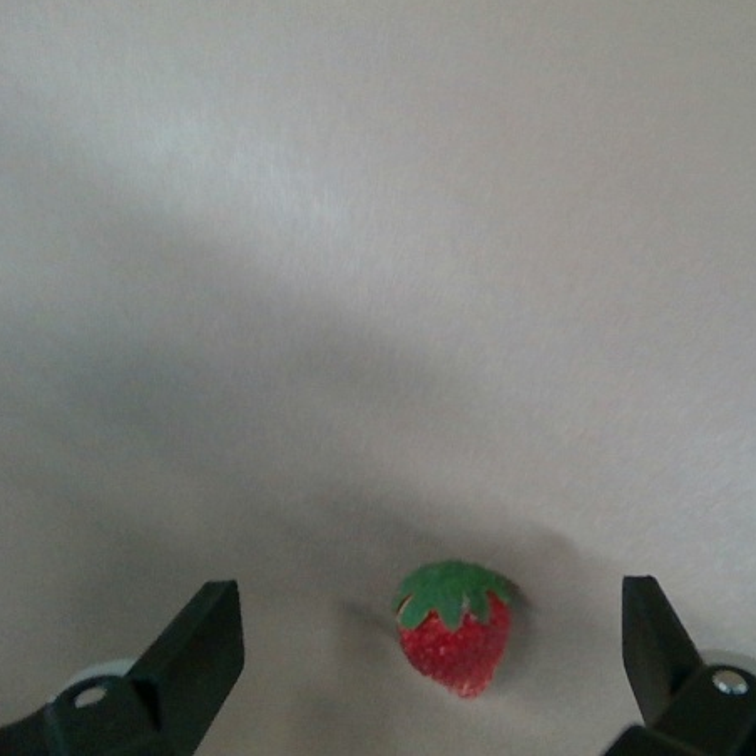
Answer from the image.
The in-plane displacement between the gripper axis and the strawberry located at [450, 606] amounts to 4 mm right and 7 mm down.
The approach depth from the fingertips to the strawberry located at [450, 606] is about 6 mm.
